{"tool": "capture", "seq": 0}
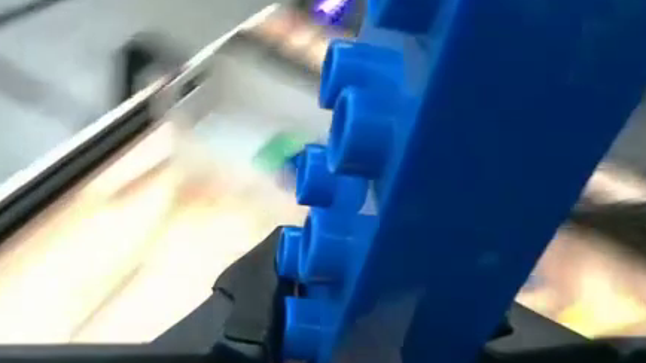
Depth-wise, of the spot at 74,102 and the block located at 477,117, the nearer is the block located at 477,117.
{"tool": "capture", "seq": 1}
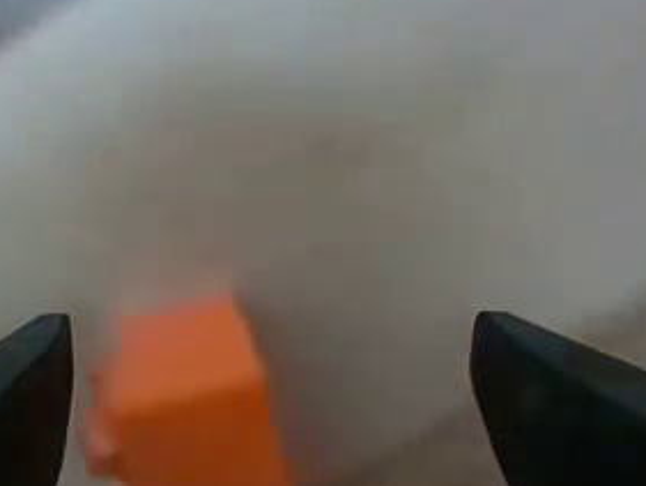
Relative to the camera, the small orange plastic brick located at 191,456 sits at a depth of nine centimetres.
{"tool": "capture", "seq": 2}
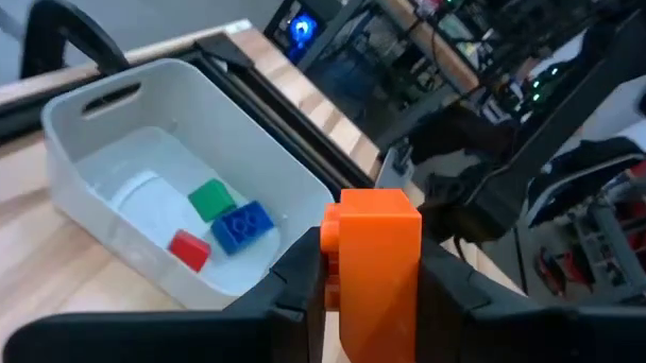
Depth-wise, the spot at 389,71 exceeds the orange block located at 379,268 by two hundred fifty-seven centimetres.
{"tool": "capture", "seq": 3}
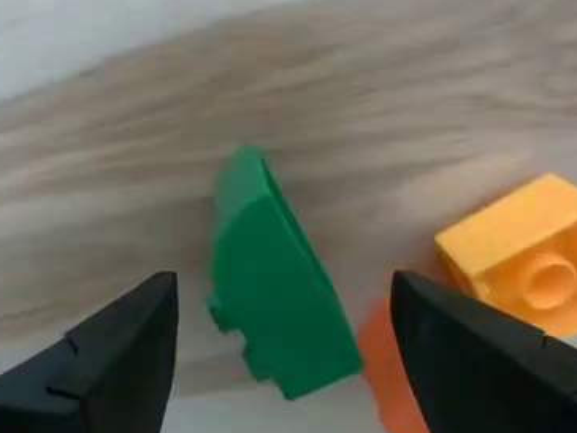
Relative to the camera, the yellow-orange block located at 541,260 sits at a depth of twelve centimetres.
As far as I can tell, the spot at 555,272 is thirteen centimetres from the camera.
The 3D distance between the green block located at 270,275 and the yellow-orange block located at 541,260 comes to seven centimetres.
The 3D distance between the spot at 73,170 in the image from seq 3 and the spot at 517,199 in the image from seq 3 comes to eleven centimetres.
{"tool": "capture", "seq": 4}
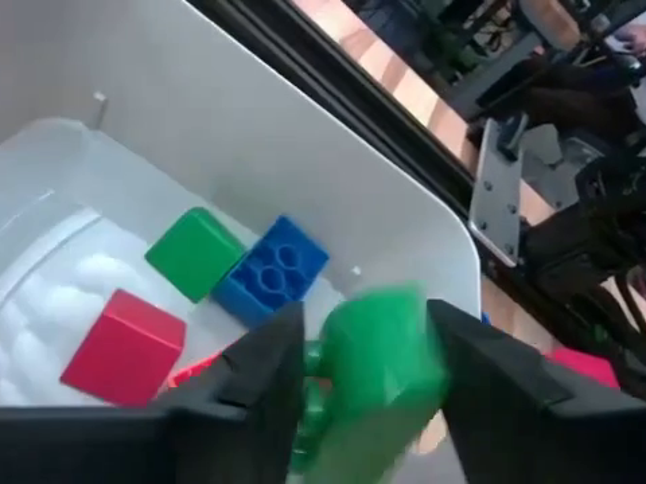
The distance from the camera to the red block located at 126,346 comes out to fifteen centimetres.
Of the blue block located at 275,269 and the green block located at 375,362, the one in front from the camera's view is the green block.
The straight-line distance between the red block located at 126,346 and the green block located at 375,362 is ten centimetres.
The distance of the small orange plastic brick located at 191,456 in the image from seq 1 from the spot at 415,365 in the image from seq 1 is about five centimetres.
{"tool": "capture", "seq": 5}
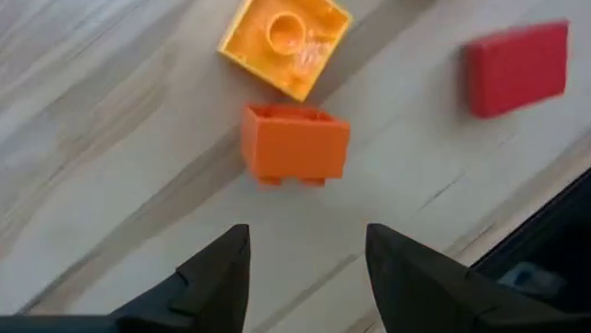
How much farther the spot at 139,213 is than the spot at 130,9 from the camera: two centimetres.
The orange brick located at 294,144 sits twelve centimetres from the camera.
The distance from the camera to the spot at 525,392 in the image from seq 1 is ten centimetres.
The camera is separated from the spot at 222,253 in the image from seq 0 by forty-three centimetres.
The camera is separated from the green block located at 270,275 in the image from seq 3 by ten centimetres.
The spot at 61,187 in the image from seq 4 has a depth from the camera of eighteen centimetres.
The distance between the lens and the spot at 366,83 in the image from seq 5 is sixteen centimetres.
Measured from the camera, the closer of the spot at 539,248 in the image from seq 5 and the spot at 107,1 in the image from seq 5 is the spot at 107,1 in the image from seq 5.
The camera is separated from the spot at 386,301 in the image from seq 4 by ten centimetres.
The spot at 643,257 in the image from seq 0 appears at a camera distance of sixty-three centimetres.
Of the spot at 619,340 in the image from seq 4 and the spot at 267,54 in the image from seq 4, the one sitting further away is the spot at 619,340 in the image from seq 4.
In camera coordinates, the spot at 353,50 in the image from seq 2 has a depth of two hundred sixty-four centimetres.
